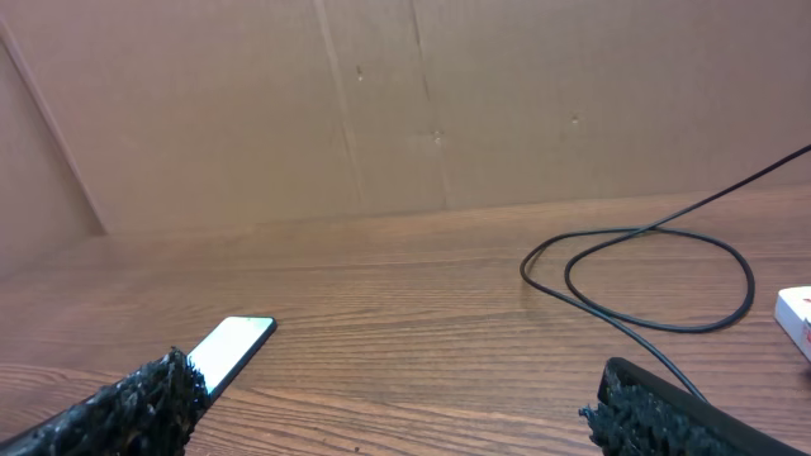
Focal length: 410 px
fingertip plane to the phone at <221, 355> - 10.1 inches.
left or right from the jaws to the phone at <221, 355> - Left.
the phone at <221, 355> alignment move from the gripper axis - Left: 7.4 inches and down: 8.9 inches.
